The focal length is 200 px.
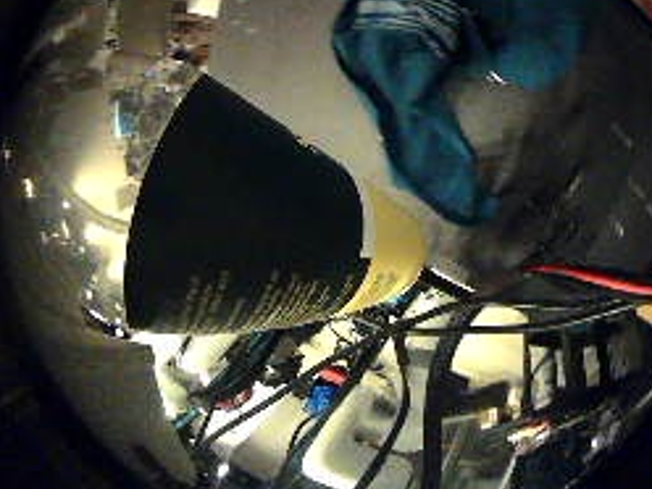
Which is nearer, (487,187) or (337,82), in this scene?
(487,187)

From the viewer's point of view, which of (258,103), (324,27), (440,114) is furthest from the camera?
(258,103)

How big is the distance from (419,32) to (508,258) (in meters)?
0.32

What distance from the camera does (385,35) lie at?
0.12 metres

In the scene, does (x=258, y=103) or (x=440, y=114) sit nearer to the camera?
(x=440, y=114)

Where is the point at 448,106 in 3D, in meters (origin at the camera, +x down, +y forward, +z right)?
(-0.149, 0.155, 0.135)

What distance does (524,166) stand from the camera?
0.480 ft

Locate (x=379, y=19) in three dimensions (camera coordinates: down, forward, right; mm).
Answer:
(-231, 113, 46)

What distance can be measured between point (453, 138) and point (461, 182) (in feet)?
0.19

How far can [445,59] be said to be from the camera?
0.353ft

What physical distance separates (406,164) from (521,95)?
17.2cm

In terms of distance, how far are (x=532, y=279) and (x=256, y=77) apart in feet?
2.08

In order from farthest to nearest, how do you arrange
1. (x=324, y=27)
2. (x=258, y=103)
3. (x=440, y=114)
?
(x=258, y=103)
(x=324, y=27)
(x=440, y=114)

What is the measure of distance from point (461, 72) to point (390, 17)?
0.10 m

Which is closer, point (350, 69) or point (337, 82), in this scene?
point (350, 69)

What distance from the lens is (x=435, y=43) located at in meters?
0.10

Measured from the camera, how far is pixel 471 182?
18.8 cm

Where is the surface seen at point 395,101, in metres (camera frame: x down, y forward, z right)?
(-0.170, 0.185, 0.081)

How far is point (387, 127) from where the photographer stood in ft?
0.65

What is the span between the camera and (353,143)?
0.27m

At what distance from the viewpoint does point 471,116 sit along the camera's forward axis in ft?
0.51

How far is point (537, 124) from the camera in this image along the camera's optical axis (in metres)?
0.11

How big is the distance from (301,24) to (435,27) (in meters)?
0.25
